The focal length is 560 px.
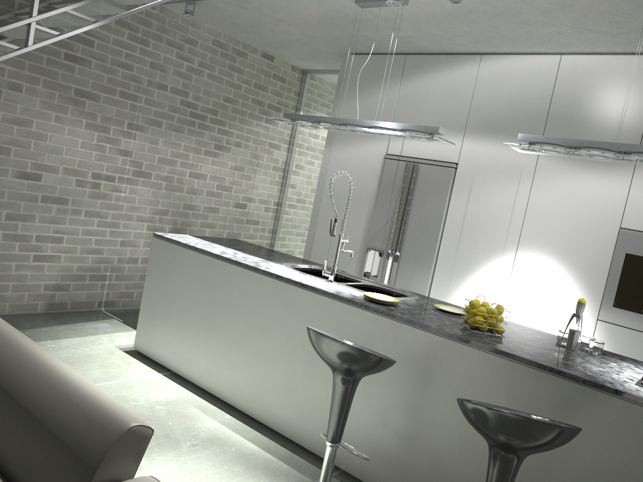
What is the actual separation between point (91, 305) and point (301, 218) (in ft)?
8.58

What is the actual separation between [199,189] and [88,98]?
1.53 m

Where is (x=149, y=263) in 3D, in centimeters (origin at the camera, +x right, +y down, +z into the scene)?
(-137, 18, 444)

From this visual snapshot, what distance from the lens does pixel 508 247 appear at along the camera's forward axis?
458 cm

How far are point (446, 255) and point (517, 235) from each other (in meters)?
0.65

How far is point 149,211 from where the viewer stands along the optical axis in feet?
18.5

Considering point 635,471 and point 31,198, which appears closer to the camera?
point 635,471

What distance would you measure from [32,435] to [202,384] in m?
2.09

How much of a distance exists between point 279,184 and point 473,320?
4397 mm

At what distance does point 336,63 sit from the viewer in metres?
6.25

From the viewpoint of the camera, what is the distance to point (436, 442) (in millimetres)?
2843

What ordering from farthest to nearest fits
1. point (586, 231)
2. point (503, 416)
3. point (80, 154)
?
point (80, 154) > point (586, 231) > point (503, 416)

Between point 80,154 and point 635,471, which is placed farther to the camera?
point 80,154

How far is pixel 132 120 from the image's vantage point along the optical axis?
5294 millimetres

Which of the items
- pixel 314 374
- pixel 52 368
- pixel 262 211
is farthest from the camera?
pixel 262 211

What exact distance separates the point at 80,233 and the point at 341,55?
3.17 metres

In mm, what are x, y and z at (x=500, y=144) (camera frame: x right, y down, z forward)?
(1499, -814, 4671)

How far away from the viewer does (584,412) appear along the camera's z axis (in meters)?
2.43

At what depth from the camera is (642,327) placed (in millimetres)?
3957

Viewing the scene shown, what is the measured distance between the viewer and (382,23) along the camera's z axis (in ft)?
15.0

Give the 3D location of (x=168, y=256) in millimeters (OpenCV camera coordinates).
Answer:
(-1178, 118, 4289)

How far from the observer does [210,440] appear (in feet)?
10.7

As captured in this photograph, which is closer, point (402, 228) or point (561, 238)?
point (561, 238)
